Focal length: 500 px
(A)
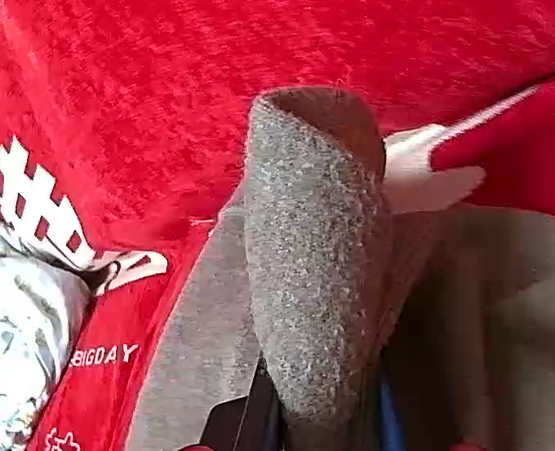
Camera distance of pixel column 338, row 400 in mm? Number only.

96

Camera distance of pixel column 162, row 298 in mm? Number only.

570

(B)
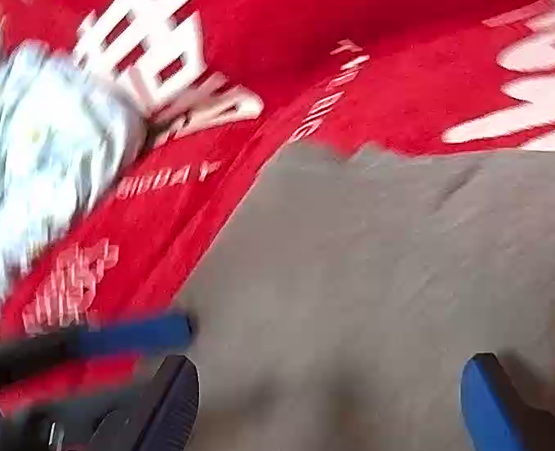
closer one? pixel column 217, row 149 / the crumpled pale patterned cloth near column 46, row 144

pixel column 217, row 149

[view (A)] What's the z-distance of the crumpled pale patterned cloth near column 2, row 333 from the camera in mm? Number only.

764

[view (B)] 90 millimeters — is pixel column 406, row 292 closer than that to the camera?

No.

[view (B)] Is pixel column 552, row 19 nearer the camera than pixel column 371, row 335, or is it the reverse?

pixel column 371, row 335

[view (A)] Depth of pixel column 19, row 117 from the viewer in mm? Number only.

514

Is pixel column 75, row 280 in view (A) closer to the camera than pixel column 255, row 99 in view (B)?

No.

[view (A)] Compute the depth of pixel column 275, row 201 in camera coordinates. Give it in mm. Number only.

103

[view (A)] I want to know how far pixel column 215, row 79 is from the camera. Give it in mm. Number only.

251

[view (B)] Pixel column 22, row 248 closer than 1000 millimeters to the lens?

Yes.

